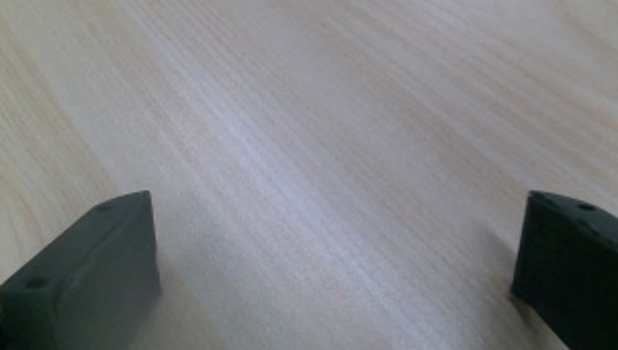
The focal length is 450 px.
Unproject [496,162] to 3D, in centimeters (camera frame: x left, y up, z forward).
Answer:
(-4.9, 0.3, 11.8)

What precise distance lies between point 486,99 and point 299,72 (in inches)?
2.13

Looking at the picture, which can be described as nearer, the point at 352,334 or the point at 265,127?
the point at 352,334

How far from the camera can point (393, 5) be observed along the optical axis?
0.486 ft

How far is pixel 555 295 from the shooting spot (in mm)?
81

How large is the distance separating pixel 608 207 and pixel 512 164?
25mm

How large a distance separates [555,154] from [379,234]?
5.4 centimetres

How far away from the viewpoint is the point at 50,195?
11.1 cm

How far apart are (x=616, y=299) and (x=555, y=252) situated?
14 millimetres

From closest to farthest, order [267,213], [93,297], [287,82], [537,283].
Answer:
[93,297] → [537,283] → [267,213] → [287,82]

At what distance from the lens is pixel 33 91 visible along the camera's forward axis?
0.13m

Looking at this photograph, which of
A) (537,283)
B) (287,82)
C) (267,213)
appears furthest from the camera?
(287,82)

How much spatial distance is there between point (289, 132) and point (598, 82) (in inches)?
3.61

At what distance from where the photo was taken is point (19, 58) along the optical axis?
135 mm

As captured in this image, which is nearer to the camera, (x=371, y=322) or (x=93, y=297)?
(x=93, y=297)

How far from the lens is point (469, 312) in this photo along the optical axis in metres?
0.10

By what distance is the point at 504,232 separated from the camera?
108mm

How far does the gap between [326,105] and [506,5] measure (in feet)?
0.24

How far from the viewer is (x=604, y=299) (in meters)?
0.07

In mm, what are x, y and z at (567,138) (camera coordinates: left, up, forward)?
(-70, 10, 122)

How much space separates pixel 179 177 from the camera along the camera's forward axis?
11.4 centimetres

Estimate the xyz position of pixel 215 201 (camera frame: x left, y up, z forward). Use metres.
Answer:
(0.023, -0.007, 0.111)
